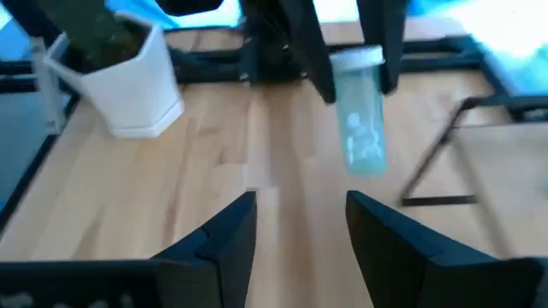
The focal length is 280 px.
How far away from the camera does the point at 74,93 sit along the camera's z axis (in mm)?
503

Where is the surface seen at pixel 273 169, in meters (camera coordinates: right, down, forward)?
(-0.009, 0.021, 0.393)

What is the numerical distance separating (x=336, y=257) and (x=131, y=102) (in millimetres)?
336

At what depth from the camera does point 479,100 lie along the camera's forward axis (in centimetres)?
21.1

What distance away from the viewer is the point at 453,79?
18.79 inches

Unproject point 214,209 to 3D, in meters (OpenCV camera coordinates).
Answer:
(-0.086, 0.071, 0.364)

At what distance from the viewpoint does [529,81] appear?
448 mm

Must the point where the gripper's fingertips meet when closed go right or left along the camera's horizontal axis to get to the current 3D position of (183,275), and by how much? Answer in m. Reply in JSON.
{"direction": "left", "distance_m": 0.026}

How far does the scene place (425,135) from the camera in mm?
413

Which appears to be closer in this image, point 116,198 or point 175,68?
point 116,198

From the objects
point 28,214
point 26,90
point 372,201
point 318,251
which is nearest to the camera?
point 372,201

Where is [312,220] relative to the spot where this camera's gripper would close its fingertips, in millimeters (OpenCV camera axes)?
(30, 64, 239)

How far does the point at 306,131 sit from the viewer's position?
1.411 feet

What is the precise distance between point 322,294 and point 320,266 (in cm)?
2.9

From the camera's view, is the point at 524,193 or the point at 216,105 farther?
the point at 216,105

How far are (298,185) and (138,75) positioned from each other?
0.252m

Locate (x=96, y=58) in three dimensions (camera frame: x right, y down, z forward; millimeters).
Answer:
(-230, -121, 343)

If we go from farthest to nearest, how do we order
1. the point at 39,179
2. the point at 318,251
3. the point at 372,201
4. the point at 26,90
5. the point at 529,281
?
the point at 26,90, the point at 39,179, the point at 318,251, the point at 372,201, the point at 529,281

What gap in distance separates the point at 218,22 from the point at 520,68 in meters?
0.583

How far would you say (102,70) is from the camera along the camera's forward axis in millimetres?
324

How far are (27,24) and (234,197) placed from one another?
0.409m

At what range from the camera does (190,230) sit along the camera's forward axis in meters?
0.348

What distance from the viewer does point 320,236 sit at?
336mm

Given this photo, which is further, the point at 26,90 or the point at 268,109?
the point at 26,90

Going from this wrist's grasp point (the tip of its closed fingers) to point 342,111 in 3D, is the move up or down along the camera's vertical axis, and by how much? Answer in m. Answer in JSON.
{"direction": "up", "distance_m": 0.039}

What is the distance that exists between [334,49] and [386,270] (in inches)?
19.86

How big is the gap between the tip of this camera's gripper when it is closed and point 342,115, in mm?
47
